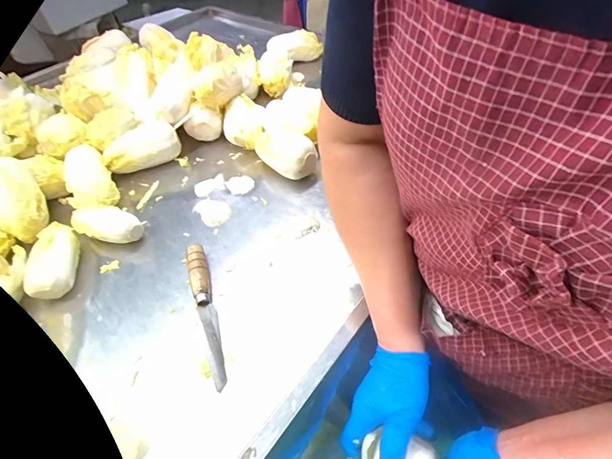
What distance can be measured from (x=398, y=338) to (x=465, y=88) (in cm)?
24.6

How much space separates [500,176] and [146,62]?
2.569ft

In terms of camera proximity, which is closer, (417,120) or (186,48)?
(417,120)

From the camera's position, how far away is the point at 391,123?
224mm

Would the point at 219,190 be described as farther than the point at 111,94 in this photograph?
No

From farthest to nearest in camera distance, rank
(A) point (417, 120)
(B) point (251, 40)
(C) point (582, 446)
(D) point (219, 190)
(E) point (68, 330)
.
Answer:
(B) point (251, 40) > (D) point (219, 190) > (E) point (68, 330) > (C) point (582, 446) > (A) point (417, 120)

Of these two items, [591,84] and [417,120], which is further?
[417,120]

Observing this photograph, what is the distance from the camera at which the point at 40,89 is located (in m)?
0.777

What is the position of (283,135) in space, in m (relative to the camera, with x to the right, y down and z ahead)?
(-0.040, -0.169, 0.596)

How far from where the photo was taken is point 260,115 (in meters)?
0.633

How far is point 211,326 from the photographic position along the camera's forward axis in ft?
1.410

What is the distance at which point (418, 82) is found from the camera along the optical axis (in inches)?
7.34

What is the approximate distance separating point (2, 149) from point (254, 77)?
1.700 feet

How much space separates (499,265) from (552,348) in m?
0.062

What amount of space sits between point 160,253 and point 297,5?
132.1 centimetres

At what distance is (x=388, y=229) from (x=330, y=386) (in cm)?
17.9

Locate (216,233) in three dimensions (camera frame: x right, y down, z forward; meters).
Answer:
(-0.144, 0.006, 0.538)

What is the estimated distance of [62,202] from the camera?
1.939 feet

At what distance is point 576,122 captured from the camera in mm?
143

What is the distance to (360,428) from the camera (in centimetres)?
34.1

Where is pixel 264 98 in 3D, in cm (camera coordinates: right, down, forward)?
(-9.9, -31.5, 80.1)

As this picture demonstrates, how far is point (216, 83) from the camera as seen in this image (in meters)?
0.596

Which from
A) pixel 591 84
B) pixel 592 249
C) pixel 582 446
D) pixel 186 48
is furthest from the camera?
pixel 186 48
